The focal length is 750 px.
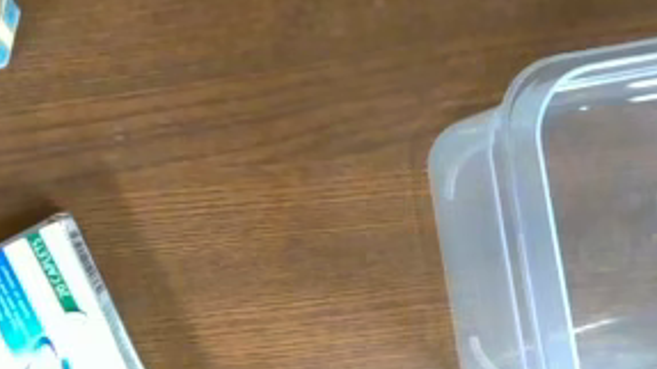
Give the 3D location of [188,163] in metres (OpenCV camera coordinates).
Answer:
(-0.055, -0.008, 0.288)

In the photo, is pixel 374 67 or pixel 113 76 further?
pixel 374 67

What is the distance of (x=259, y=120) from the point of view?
0.967 ft

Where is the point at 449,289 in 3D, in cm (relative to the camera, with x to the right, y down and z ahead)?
(4.6, 4.2, 30.9)

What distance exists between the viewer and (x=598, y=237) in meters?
0.32

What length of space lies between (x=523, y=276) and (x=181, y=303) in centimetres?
13.0

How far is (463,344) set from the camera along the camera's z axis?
1.014 feet

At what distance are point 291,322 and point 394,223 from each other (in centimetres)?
5.6

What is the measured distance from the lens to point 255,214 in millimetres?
293

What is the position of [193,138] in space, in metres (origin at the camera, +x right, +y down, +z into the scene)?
(-0.054, -0.018, 0.289)

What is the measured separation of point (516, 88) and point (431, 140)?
84mm

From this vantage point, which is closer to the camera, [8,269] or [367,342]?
[8,269]

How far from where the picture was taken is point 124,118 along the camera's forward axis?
283 millimetres

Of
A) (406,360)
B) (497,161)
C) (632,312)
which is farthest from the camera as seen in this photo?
(632,312)

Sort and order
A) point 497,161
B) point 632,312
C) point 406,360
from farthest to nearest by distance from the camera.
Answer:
point 632,312 > point 406,360 > point 497,161

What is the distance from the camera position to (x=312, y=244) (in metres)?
0.30

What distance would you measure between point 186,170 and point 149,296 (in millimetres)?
51

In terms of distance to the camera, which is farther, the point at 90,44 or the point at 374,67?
the point at 374,67

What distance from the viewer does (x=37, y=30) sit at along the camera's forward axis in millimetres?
277

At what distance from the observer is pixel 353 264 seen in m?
0.30

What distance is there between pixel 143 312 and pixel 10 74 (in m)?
0.11

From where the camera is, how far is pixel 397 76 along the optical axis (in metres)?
0.31

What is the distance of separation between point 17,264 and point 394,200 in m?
0.15
